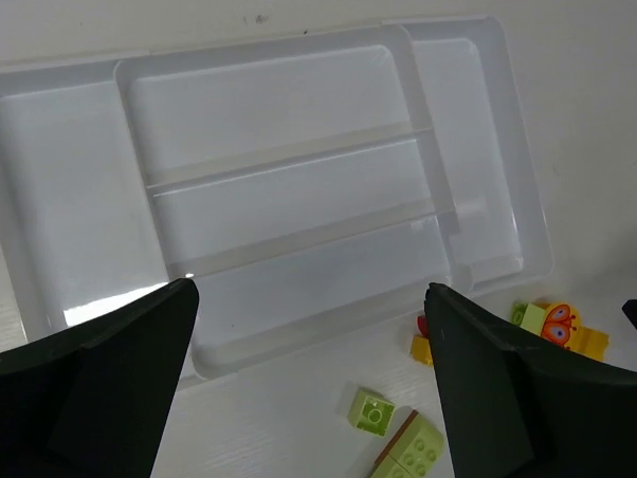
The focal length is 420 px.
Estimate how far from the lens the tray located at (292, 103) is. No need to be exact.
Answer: Somewhere near 391 mm.
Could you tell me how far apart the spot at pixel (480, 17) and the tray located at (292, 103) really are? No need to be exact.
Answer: My estimate is 211 mm.
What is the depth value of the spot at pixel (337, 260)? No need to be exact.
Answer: Approximately 392 mm.
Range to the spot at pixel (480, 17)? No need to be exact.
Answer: About 414 mm from the camera.
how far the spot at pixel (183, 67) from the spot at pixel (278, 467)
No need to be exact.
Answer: About 364 mm.
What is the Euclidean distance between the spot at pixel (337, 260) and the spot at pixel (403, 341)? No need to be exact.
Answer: Roughly 105 mm in a straight line.
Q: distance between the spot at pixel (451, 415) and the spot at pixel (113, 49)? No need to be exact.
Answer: Roughly 385 mm in a straight line.
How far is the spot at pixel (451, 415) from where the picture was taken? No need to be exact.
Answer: Approximately 119 mm.
